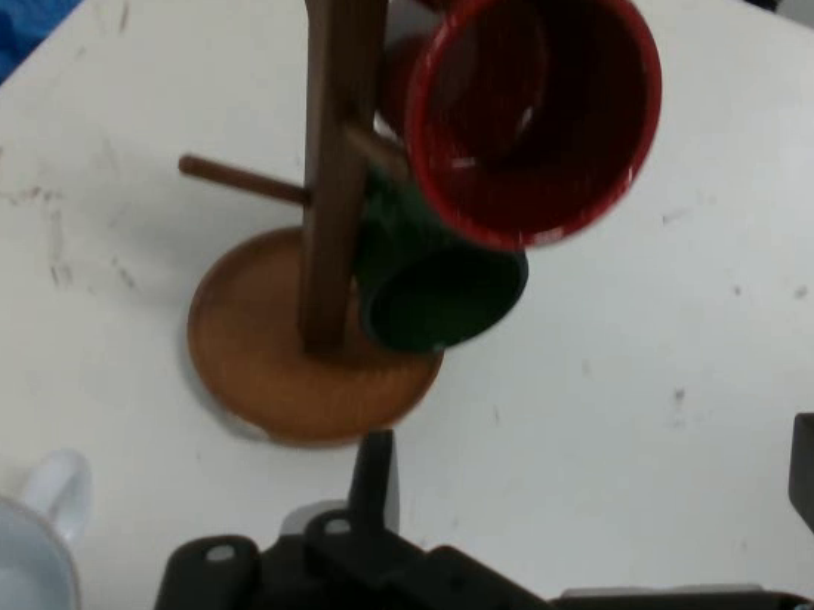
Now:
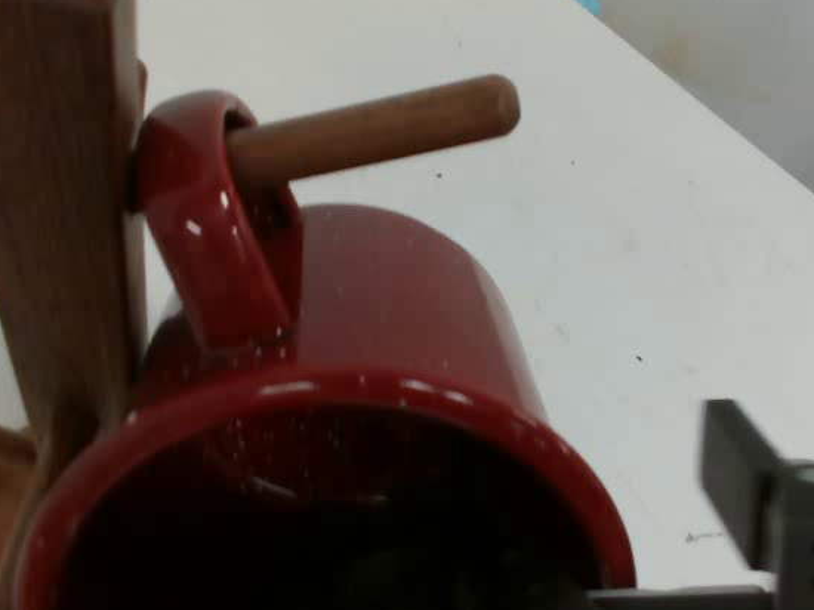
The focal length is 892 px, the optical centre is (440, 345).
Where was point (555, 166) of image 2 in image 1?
hidden
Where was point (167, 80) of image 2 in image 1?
[191, 40]
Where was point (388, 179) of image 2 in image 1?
hidden
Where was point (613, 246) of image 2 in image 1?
hidden
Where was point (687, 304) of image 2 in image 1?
hidden
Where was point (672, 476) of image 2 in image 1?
[638, 194]
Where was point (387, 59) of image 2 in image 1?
out of view
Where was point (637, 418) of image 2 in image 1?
hidden
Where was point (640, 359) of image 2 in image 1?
hidden
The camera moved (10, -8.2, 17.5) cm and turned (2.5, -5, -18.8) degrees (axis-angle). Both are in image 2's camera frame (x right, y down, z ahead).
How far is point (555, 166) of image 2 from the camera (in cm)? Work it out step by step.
Match in image 1: hidden, so can't triangulate
Depth by eye ≈ 53.0 cm
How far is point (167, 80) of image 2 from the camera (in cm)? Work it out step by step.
Match in image 1: (191, 40)
Lens distortion: small
With the camera's turn undone = (191, 40) rotated by (-2.5, 5, 18.8) degrees = (376, 37)
Parallax in x = 376 - 167 = 209 px
Pixels from centre = 376 - 440 = -64 px
Depth = (focal length * move right - pixels from centre * move ahead) / parallax = (892 * 10 - (-64) * 17.5) / 209 = (8920 - (-1120)) / 209 = 10040 / 209 = 48.0 cm
